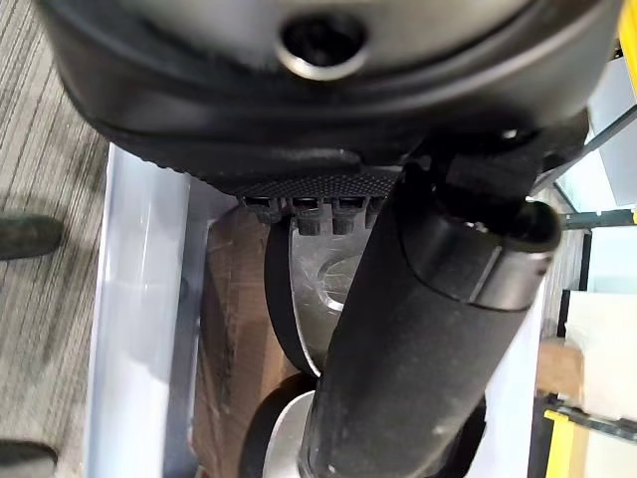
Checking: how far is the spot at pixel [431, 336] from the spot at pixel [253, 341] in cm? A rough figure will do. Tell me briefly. Around 20 centimetres.
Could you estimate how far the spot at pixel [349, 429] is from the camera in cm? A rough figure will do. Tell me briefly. The depth is 8 centimetres.
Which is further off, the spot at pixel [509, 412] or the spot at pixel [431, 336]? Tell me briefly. The spot at pixel [509, 412] is deeper.
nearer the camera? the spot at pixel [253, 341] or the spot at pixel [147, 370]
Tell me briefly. The spot at pixel [147, 370] is the nearer one.
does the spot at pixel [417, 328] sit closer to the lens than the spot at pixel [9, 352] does yes
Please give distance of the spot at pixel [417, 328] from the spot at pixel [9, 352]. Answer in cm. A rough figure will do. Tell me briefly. Estimated: 65 centimetres.
